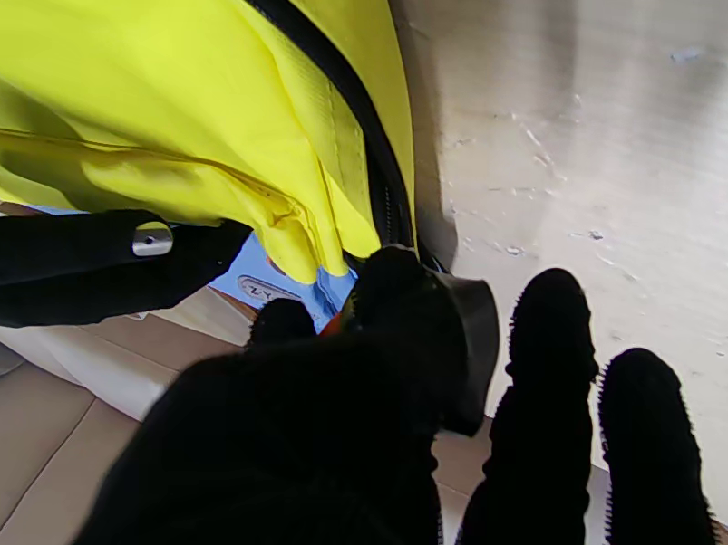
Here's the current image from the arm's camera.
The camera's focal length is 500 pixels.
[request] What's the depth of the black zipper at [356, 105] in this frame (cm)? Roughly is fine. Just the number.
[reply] 15
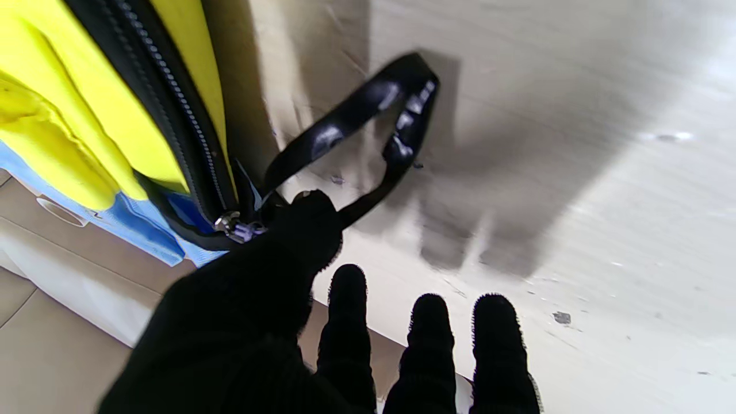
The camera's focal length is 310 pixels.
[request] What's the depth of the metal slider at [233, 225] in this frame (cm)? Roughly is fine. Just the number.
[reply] 12
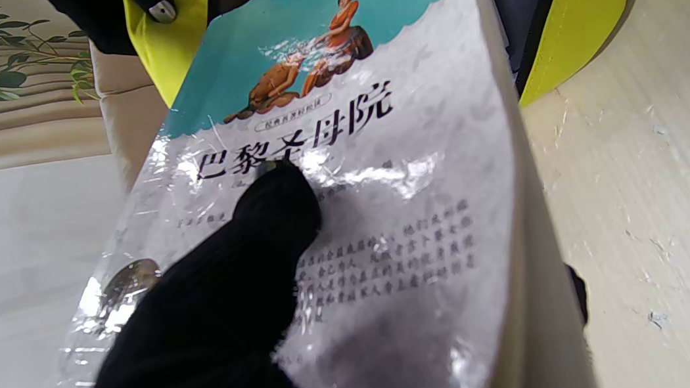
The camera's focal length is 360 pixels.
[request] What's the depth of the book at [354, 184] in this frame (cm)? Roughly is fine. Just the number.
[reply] 11
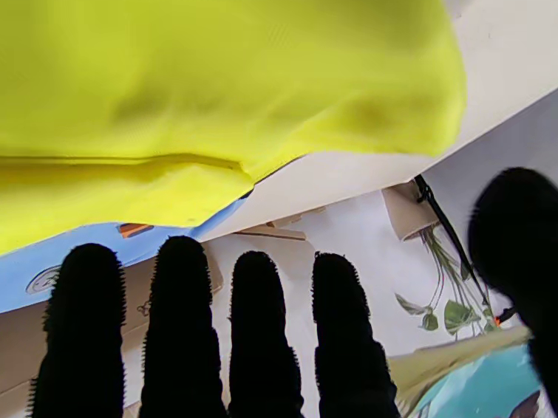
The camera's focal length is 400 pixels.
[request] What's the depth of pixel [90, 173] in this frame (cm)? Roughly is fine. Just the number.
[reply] 17
